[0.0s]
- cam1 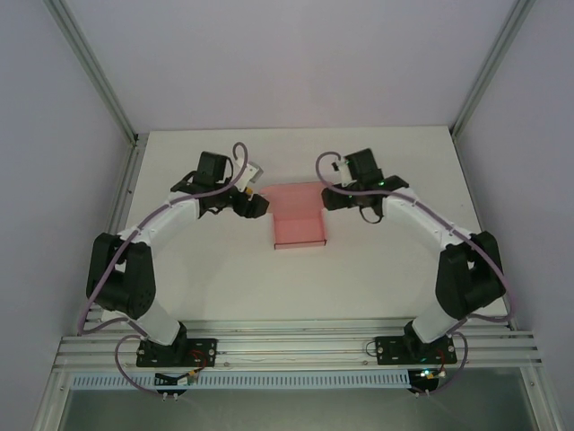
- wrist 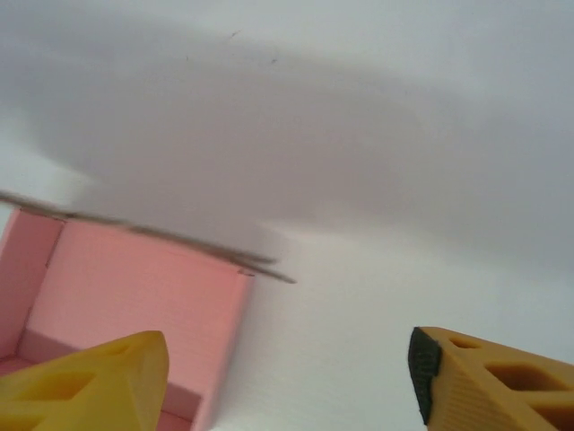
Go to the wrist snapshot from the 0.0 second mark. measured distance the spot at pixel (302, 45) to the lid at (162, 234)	6.7 inches
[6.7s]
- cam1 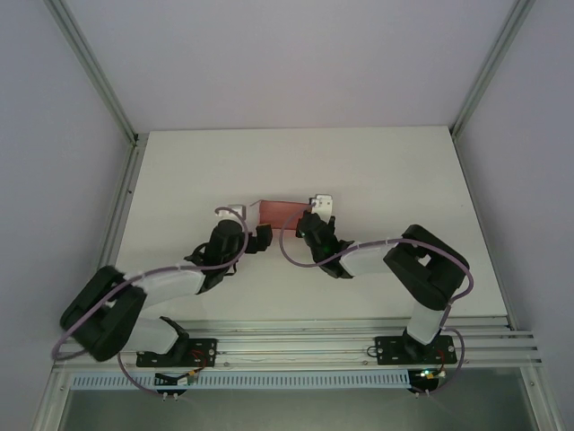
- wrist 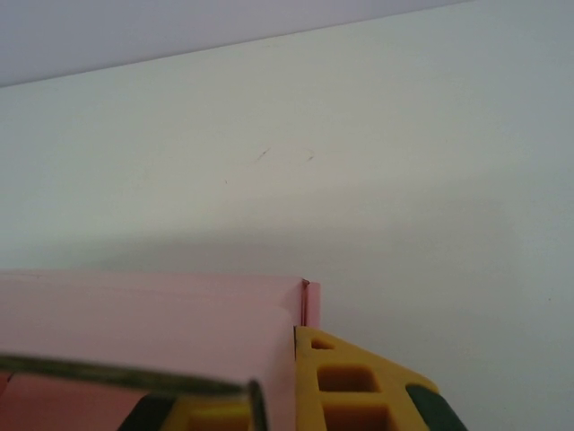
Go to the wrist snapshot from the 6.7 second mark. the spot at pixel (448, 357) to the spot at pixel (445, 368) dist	0.2 inches
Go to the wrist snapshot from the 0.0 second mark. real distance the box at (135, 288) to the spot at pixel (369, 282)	6.1 inches
